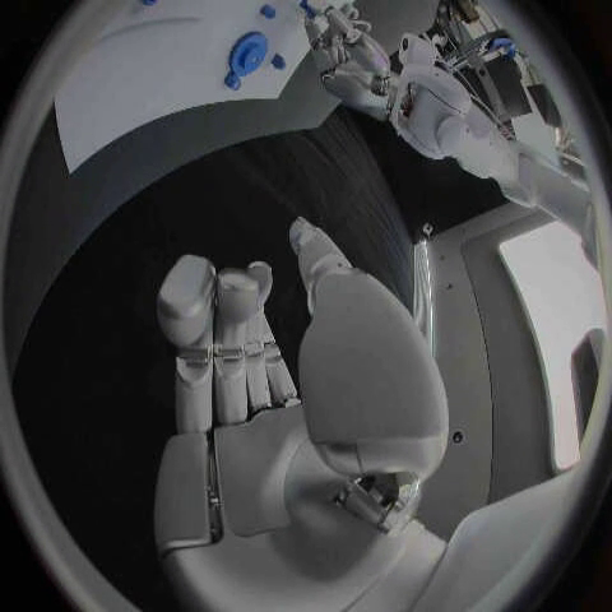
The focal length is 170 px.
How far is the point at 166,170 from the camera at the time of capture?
201mm

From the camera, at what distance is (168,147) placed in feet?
0.560

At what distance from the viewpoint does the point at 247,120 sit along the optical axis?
269 millimetres
